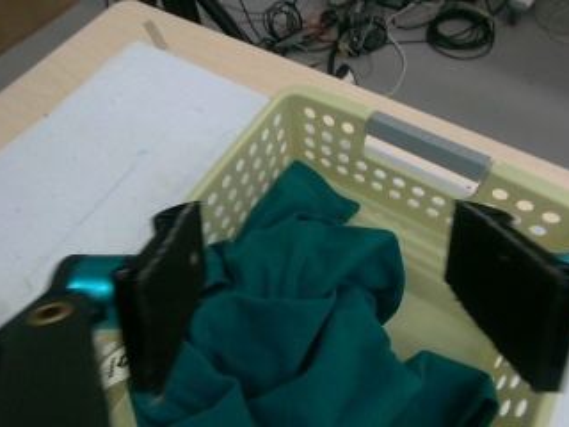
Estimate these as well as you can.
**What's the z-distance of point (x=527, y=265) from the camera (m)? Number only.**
0.075

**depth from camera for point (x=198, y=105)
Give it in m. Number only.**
0.384

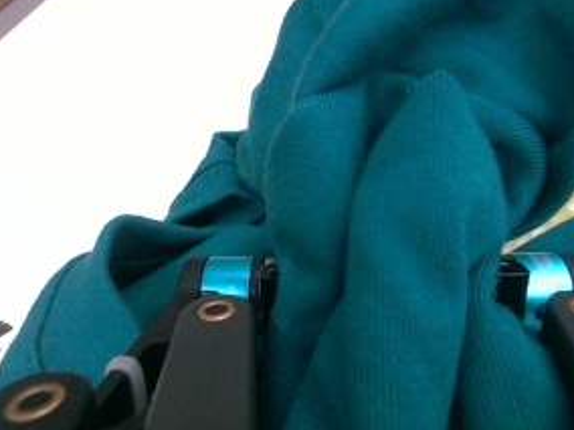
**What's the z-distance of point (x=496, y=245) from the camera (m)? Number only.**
0.071

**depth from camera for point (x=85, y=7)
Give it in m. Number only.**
0.438

